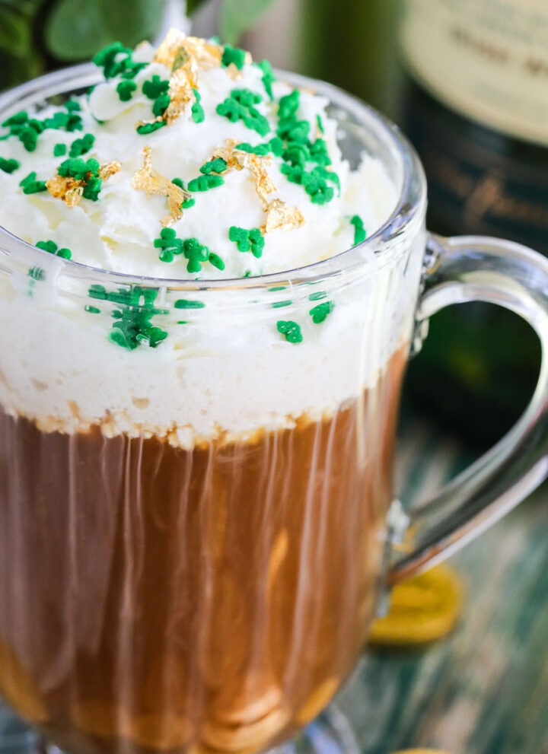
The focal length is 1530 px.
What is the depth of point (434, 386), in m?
0.429
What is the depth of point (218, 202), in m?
0.249
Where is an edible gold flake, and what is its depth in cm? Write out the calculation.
Location: (160, 187)
Endpoints: (143, 149), (182, 216)
Apparent size = sqrt((182 - 143)^2 + (216 - 149)^2) = 78 px
True size: about 1.3 cm
Distance from the camera = focal length * true size / apparent size = 1530 * 1.3 / 78 = 25.5 cm
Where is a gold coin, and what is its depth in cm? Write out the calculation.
Location: (420, 609)
Endpoints: (372, 644), (460, 578)
Apparent size = sqrt((460 - 372)^2 + (644 - 578)^2) = 110 px
True size: about 2.6 cm
Distance from the camera = focal length * true size / apparent size = 1530 * 2.6 / 110 = 36.2 cm
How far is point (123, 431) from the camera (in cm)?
24.7
